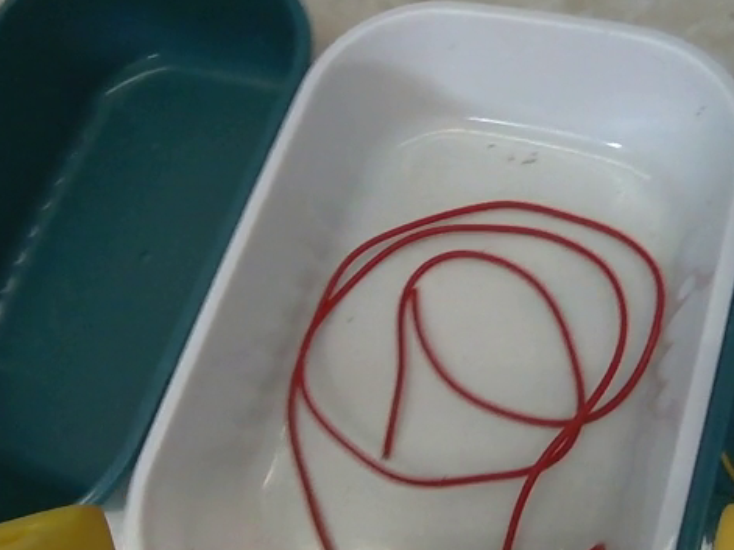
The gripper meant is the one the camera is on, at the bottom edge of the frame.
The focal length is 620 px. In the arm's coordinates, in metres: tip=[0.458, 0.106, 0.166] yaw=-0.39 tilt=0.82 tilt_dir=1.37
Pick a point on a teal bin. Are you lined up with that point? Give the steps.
Teal bin: pixel (92, 147)
Going straight down, the gripper lands at: (493, 531)
Offset right in the image: about -0.202 m
Offset up in the image: about 0.194 m
Image right, in the arm's axes = (cos(yaw), sin(yaw)) = (cos(-0.39), sin(-0.39)) = (0.925, -0.380)
Image up, in the arm's axes = (-sin(yaw), cos(yaw)) = (0.380, 0.925)
Move = offset right * image right + offset up * image up = -0.202 * (0.925, -0.380) + 0.194 * (0.380, 0.925) = (-0.113, 0.256) m
New position = tip + move = (0.458, 0.106) + (-0.113, 0.256) = (0.345, 0.362) m
Distance to move = sqrt((-0.113)^2 + 0.256^2) = 0.280 m
Lined up (within 0.02 m)? 0.280 >= 0.02, so no
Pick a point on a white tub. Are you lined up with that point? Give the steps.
White tub: pixel (443, 105)
Going straight down, the gripper lands at: (493, 531)
Offset right in the image: about -0.012 m
Offset up in the image: about 0.181 m
Image right, in the arm's axes = (cos(yaw), sin(yaw)) = (cos(-0.39), sin(-0.39)) = (0.925, -0.380)
Image up, in the arm's axes = (-sin(yaw), cos(yaw)) = (0.380, 0.925)
Move = offset right * image right + offset up * image up = -0.012 * (0.925, -0.380) + 0.181 * (0.380, 0.925) = (0.058, 0.172) m
New position = tip + move = (0.458, 0.106) + (0.058, 0.172) = (0.516, 0.278) m
Distance to move = sqrt(0.058^2 + 0.172^2) = 0.182 m
Lined up (within 0.02 m)? 0.182 >= 0.02, so no
